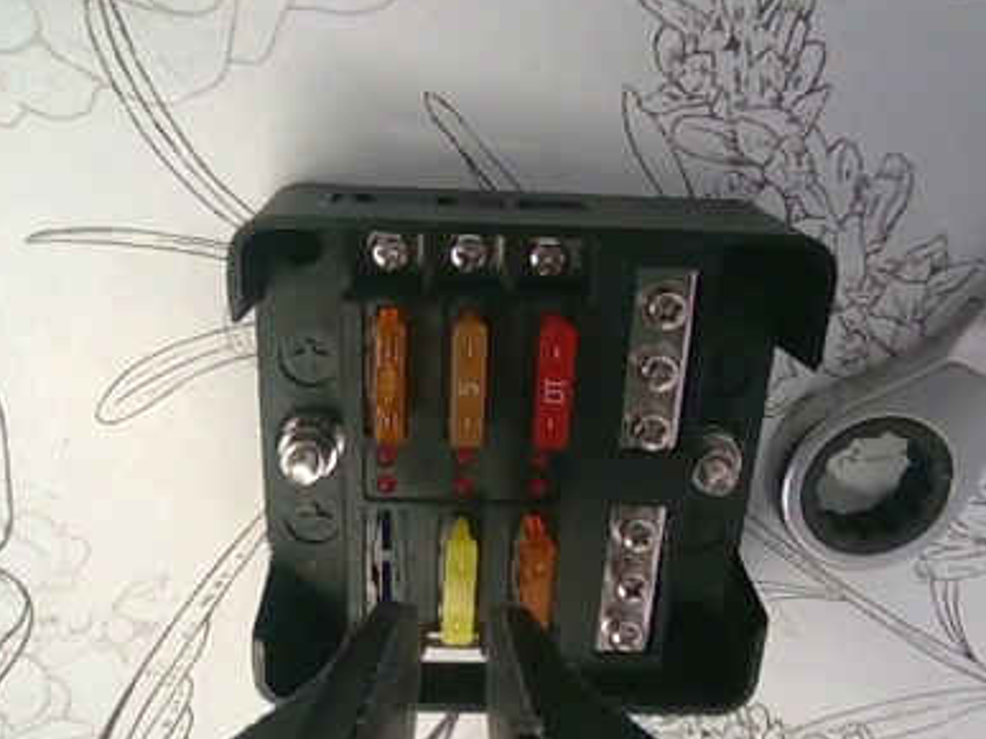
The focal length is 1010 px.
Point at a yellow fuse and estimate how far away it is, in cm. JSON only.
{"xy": [462, 556], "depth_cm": 16.6}
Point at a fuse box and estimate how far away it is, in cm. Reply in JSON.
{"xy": [513, 383], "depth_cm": 15.8}
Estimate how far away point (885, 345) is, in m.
0.184
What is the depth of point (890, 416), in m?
0.178
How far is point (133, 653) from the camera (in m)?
0.210
